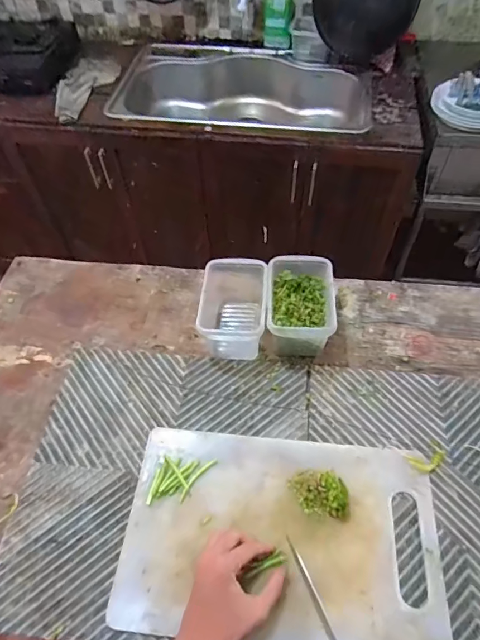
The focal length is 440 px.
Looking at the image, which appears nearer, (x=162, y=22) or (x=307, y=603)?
(x=307, y=603)

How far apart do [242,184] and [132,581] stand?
3.948 ft

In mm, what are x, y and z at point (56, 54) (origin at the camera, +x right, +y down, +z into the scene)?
(-641, -927, 1544)

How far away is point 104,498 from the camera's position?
2.008ft

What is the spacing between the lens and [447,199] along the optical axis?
1361 mm

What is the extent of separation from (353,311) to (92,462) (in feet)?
1.628

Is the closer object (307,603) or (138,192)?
(307,603)

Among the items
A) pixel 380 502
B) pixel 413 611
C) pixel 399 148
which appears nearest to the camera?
pixel 413 611

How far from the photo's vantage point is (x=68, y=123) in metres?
1.392

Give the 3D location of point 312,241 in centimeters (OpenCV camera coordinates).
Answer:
(25.4, -27.5, 155.2)

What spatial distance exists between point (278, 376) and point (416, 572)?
1.037ft

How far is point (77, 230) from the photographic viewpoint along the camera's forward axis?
178.8 centimetres

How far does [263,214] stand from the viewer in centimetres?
151.9

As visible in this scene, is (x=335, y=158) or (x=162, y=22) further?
(x=162, y=22)

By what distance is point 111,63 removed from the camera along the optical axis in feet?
5.463

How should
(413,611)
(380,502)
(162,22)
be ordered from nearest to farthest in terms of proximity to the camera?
(413,611)
(380,502)
(162,22)

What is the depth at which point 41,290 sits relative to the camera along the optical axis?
2.779 feet

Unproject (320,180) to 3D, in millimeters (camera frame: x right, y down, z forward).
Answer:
(252, -440, 1392)

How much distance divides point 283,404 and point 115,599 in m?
0.337

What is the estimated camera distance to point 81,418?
2.240ft

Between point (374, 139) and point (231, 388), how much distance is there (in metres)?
0.961

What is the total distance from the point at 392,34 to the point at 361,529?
4.886 ft

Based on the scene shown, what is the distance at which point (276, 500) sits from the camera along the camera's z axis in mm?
602
